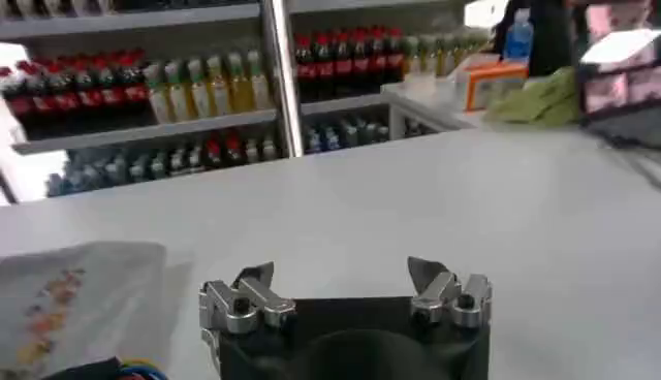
Need to know the nearer one: the spot at pixel (38,172) or the spot at pixel (528,53).
Answer:
The spot at pixel (528,53)
Which is nearer in depth, the spot at pixel (412,77) or the spot at pixel (533,135)?
Answer:
The spot at pixel (533,135)
I need to know which of the spot at pixel (164,116) and the spot at pixel (194,208) is farther from the camera.
Answer:
The spot at pixel (164,116)
Give the depth of the spot at pixel (171,195) relative to the camera. No need to be exact. Don't use digits.
Answer:
Fifty-two centimetres
If I drew a straight line from the spot at pixel (528,53) to the spot at pixel (171,195), how long would it be? No need to be exact. Don't use digits.
Answer:
Ninety-three centimetres
